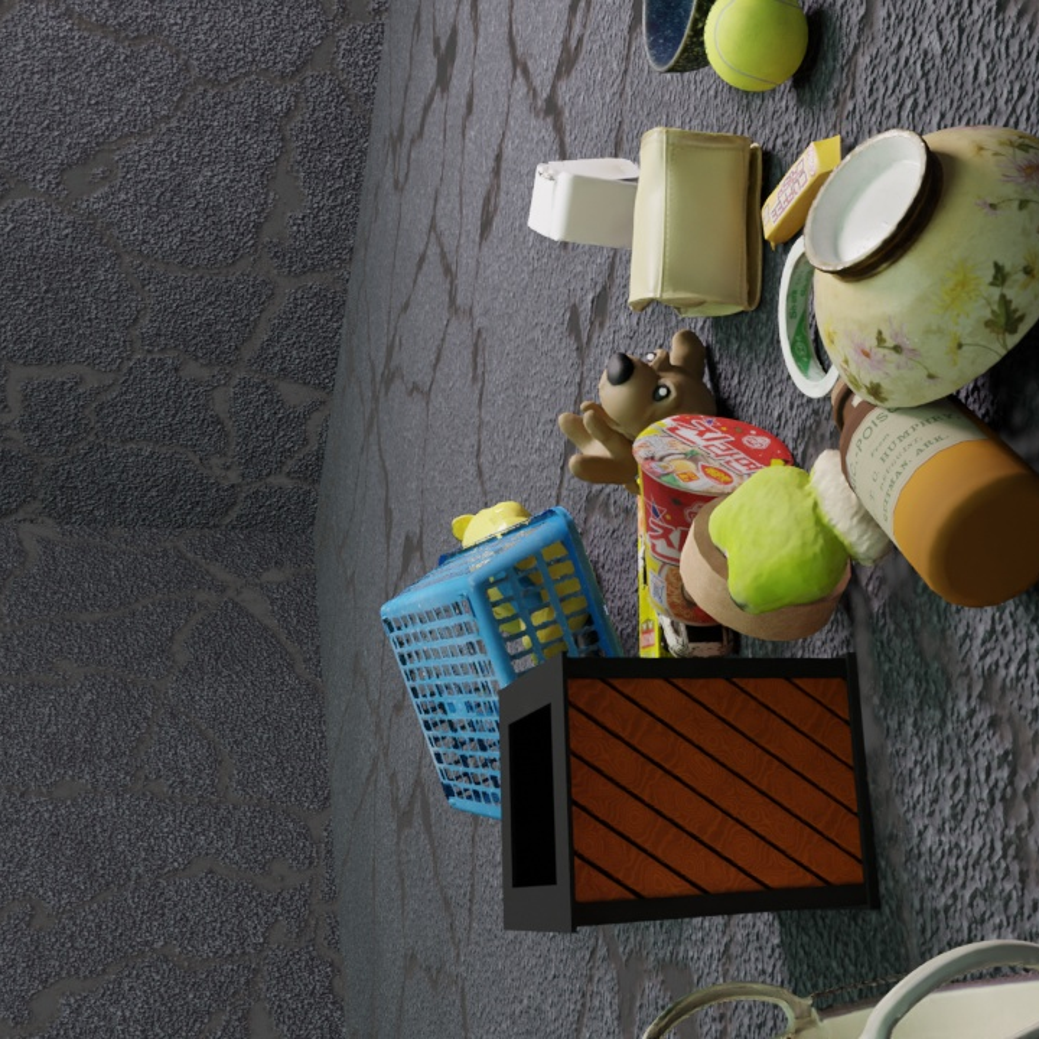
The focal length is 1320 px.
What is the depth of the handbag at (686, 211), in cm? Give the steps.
Edge pixels: (696, 131), (696, 317)
Physical size: about 12.8 cm
Size in pixels = 317 - 131 = 186 px
Depth = focal length * physical size / size in pixels = 1320 * 12.8 / 186 = 90.8 cm
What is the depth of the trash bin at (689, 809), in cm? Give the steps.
Edge pixels: (499, 792), (868, 792)
Physical size: about 21.1 cm
Size in pixels = 868 - 499 = 369 px
Depth = focal length * physical size / size in pixels = 1320 * 21.1 / 369 = 75.5 cm
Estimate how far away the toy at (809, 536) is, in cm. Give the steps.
Edge pixels: (726, 583), (853, 491)
Physical size: about 8.3 cm
Size in pixels = sqrt((853 - 726)^2 + (583 - 491)^2) = 157 px
Depth = focal length * physical size / size in pixels = 1320 * 8.3 / 157 = 69.8 cm
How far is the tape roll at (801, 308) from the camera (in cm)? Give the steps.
Edge pixels: (791, 247), (827, 396)
Physical size: about 8.9 cm
Size in pixels = sqrt((827 - 791)^2 + (396 - 247)^2) = 153 px
Depth = focal length * physical size / size in pixels = 1320 * 8.9 / 153 = 76.8 cm
